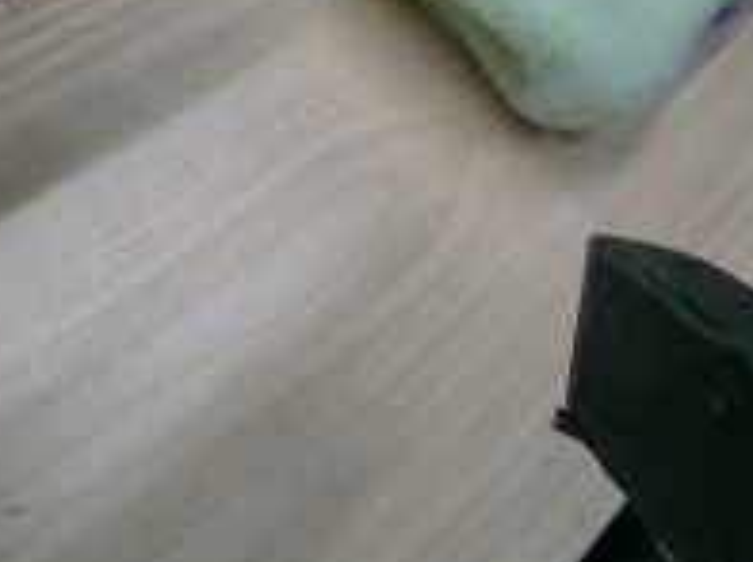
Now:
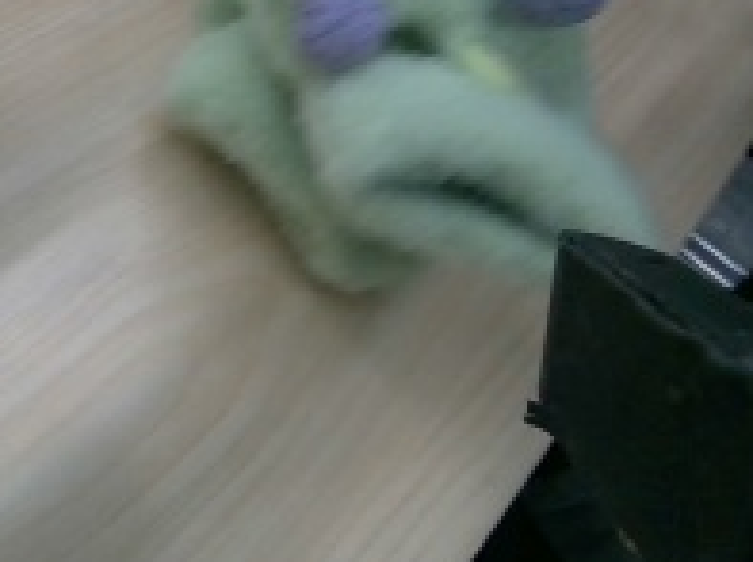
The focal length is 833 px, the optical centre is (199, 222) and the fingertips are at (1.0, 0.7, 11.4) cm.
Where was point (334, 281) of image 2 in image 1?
[540, 120]
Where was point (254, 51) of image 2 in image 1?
out of view
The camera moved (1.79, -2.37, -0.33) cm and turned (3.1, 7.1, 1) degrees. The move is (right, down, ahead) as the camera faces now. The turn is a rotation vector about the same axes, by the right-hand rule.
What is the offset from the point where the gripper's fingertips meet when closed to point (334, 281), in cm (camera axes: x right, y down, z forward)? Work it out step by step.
Match in image 1: (540, 120)
Lens distortion: small
With the camera's turn undone = (540, 120) rotated by (-3.1, -7.1, -1) degrees = (422, 164)
Parallax in y = 164 - 281 = -117 px
Pixels from centre = 164 - 222 = -58 px
Depth = (focal length * move down - pixels from centre * move ahead) / parallax = (833 * (-2.37) - (-58) * (-0.33)) / (-117) = (-1974.21 - 19.14) / (-117) = -1993.35 / (-117) = 17.0 cm
Right of the camera = (x - centre x) * depth / focal length = (334 - 199) * 17.0 / 833 = 2.8 cm
Down from the camera = (y - centre y) * depth / focal length = (281 - 222) * 17.0 / 833 = 1.2 cm
Offset = (right, down, depth) - fingertips = (2.8, 1.2, 17.0) - (1.0, 0.7, 11.4) = (1.8, 0.5, 5.6) cm
Is that point where the fingertips would close? no
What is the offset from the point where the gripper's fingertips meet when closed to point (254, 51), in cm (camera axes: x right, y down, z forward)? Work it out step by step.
Match in image 1: out of view, so can't triangulate
Depth by eye ≈ 17.0 cm
Right of the camera = (x - centre x) * depth / focal length = (254 - 199) * 17.0 / 833 = 1.1 cm
Down from the camera = (y - centre y) * depth / focal length = (51 - 222) * 17.0 / 833 = -3.5 cm
Offset = (right, down, depth) - fingertips = (1.1, -3.5, 17.0) - (1.0, 0.7, 11.4) = (0.1, -4.2, 5.6) cm
Is that point where the fingertips would close? no
